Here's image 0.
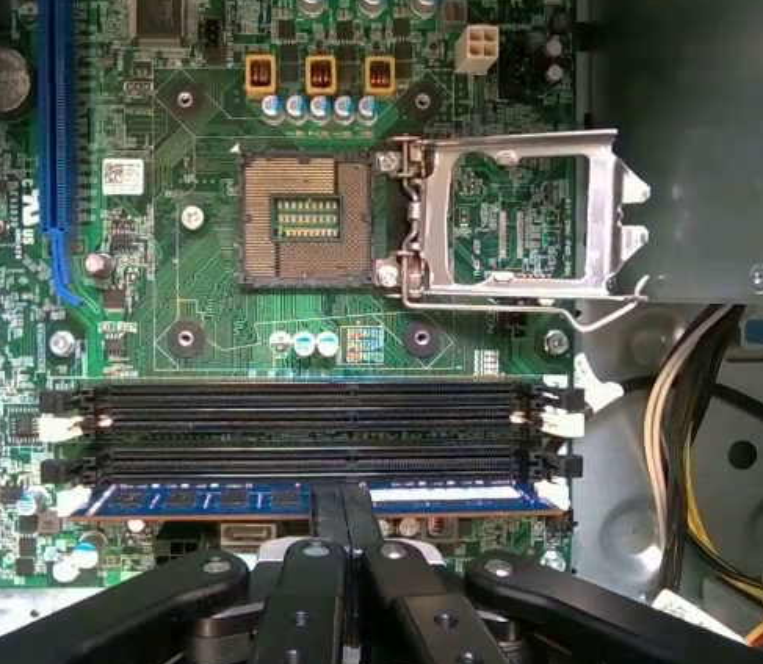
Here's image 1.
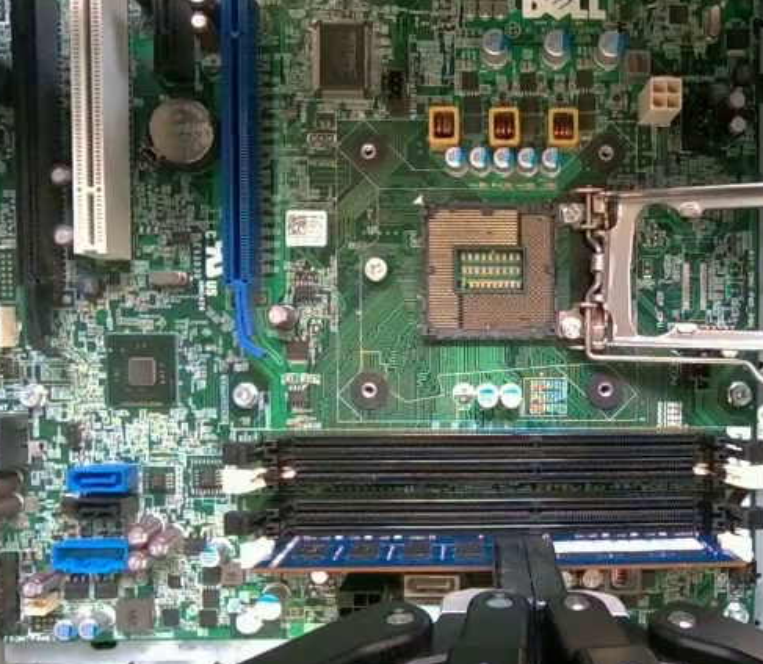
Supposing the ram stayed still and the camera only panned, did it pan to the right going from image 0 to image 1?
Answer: no
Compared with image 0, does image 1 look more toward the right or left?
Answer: left
